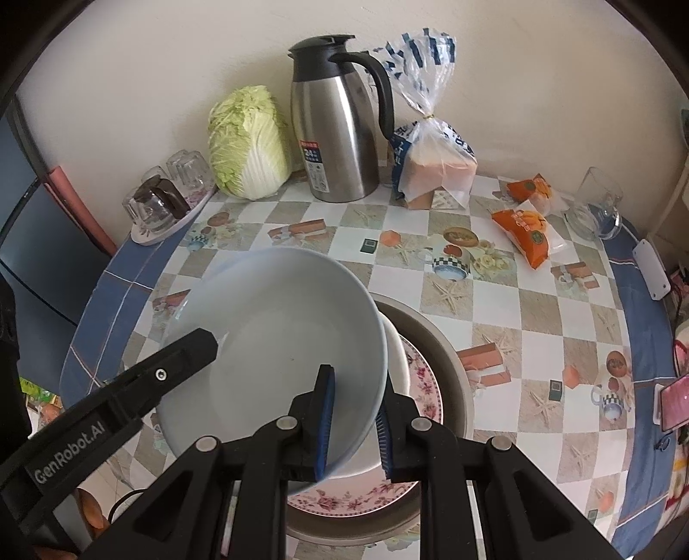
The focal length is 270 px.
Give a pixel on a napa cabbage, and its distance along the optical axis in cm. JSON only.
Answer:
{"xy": [248, 147], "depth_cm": 33.7}

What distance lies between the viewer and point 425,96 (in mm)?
251

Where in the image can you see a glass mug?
(597,207)

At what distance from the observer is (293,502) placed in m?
0.170

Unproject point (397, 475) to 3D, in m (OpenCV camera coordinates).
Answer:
(0.014, 0.049, 0.064)

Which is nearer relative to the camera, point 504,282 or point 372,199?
point 504,282

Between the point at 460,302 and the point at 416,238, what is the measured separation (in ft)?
0.371

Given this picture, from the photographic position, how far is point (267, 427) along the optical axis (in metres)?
0.074

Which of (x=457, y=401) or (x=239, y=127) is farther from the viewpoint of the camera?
(x=239, y=127)

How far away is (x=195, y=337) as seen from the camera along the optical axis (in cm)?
11.6

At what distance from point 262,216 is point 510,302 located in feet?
1.357

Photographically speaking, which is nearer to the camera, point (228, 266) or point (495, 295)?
point (228, 266)

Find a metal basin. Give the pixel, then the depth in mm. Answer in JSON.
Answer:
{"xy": [446, 359], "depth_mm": 212}

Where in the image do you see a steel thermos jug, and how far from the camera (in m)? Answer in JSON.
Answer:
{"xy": [336, 129], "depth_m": 0.316}

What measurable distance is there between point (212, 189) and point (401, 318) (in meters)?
0.519

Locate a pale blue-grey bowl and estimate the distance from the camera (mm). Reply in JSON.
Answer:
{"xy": [276, 340], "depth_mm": 141}

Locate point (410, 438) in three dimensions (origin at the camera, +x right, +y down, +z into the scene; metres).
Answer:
(0.019, 0.041, 0.072)

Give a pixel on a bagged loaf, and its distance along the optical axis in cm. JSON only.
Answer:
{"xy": [435, 160], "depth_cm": 29.9}

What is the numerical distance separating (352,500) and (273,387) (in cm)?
13.4

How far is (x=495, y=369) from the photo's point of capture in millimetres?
257

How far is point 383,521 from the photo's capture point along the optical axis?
0.157 m

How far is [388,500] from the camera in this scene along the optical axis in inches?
6.46

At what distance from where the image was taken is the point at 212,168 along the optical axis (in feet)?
1.209
